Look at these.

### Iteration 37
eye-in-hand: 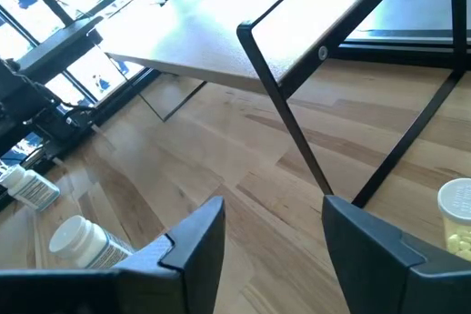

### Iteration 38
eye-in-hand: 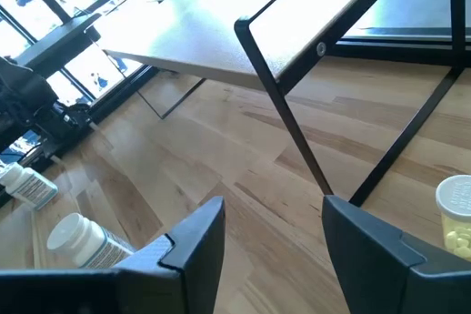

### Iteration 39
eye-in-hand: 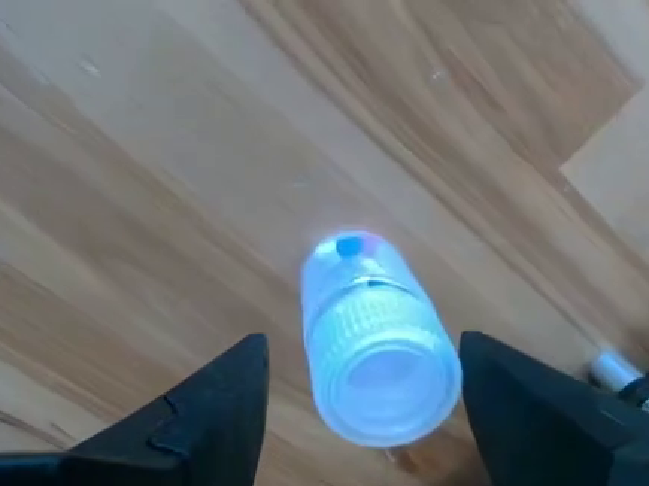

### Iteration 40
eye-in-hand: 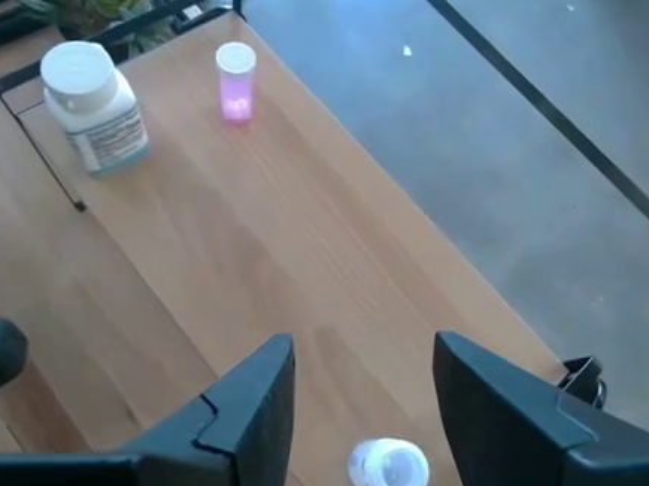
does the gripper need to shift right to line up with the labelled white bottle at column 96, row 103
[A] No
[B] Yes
A
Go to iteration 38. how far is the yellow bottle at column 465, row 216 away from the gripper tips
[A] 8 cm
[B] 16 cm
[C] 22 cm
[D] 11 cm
D
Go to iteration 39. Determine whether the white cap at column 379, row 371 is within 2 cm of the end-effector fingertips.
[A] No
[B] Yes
B
